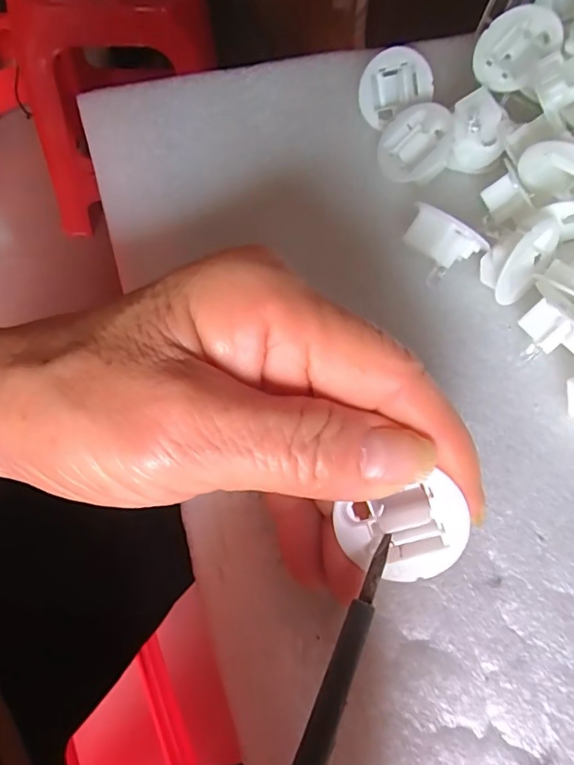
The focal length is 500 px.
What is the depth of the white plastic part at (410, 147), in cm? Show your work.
Endpoints: (417, 103), (417, 183)
Physical span ≈ 3.4 cm
Apparent span = 183 - 103 = 80 px
Distance from the camera = focal length · physical span / apparent span = 500 · 3.4 / 80 = 21.2 cm
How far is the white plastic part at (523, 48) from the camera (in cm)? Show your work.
Endpoints: (549, 8), (483, 86)
Physical span ≈ 4.2 cm
Apparent span = √((549 - 483)² + (86 - 8)²) = 102 px
Distance from the camera = focal length · physical span / apparent span = 500 · 4.2 / 102 = 20.6 cm
